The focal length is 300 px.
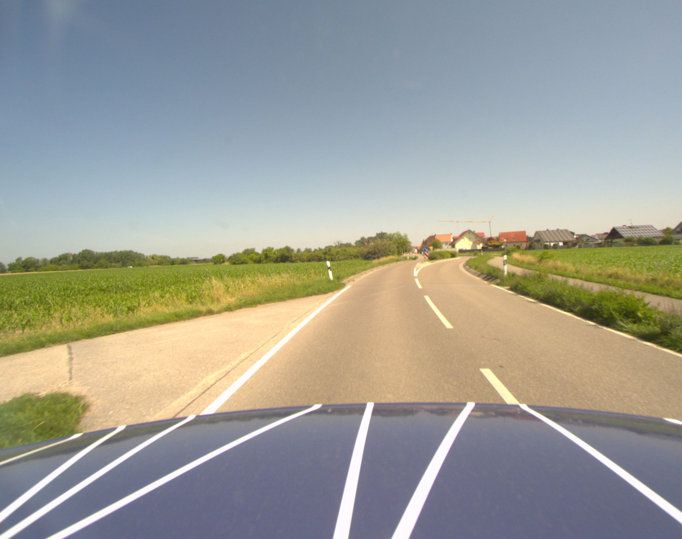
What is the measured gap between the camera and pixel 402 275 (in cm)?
1810

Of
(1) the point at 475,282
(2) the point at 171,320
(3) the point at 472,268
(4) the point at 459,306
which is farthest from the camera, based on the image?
(3) the point at 472,268

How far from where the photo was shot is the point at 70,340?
245 inches

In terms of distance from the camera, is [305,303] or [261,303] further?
[305,303]

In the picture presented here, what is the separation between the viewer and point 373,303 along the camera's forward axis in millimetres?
9200

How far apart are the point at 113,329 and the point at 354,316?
512cm

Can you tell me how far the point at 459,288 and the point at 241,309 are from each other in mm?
8036

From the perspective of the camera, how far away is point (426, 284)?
1299 centimetres

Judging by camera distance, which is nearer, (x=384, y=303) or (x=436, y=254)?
(x=384, y=303)

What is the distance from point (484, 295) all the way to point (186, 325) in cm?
888

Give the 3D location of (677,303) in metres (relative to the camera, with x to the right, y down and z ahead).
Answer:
(9.57, 0.98, 7.54)

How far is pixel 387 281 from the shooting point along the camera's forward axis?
15.2 metres

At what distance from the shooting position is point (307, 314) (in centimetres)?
821

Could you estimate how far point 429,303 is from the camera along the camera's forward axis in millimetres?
8636

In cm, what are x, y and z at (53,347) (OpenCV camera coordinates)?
(-503, 136, 591)

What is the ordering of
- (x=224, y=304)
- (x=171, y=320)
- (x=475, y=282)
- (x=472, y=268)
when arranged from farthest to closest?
(x=472, y=268) → (x=475, y=282) → (x=224, y=304) → (x=171, y=320)

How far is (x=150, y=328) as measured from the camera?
6.95 metres

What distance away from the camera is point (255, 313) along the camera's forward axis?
8568 mm

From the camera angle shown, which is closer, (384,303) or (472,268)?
(384,303)

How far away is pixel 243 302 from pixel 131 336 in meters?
3.12

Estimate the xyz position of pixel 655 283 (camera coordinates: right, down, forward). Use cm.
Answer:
(1159, 55, 983)

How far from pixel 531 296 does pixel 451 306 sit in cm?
288

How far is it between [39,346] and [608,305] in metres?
11.0
